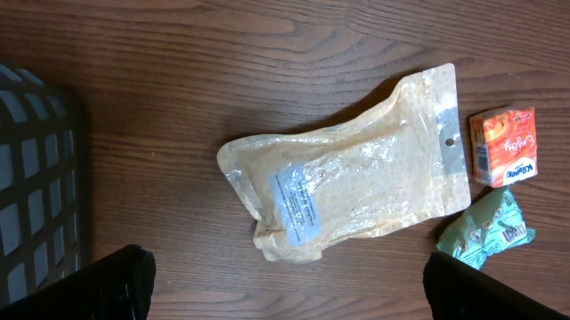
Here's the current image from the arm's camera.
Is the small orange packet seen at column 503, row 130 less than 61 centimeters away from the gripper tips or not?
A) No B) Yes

B

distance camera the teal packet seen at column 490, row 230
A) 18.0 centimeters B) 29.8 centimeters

B

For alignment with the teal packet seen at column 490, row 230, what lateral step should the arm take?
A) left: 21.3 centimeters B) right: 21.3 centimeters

B

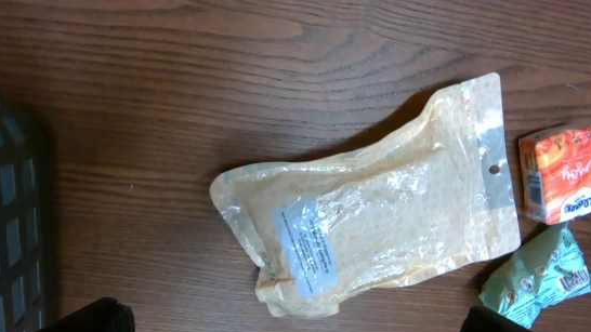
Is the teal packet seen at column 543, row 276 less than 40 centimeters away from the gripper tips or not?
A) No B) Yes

B

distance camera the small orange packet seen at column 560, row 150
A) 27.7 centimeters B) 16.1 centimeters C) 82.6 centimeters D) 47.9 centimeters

A

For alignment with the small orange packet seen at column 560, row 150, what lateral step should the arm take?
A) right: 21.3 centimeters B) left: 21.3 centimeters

A

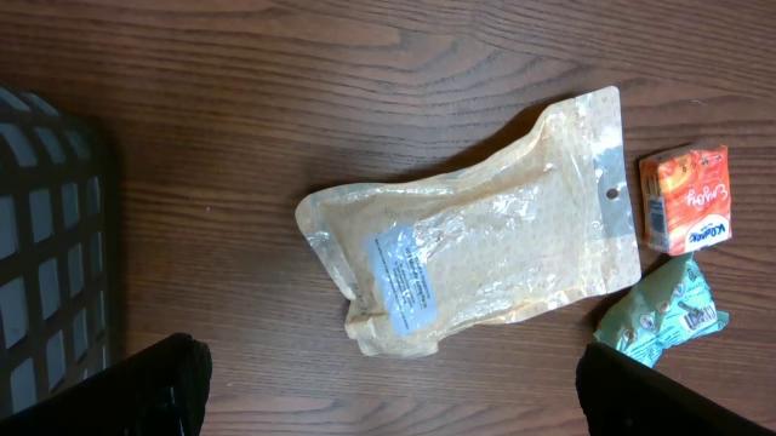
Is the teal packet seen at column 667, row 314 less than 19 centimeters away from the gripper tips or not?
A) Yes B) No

B

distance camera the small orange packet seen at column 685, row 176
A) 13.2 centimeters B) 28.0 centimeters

B

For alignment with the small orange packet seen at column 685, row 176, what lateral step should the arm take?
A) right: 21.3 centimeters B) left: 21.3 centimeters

A

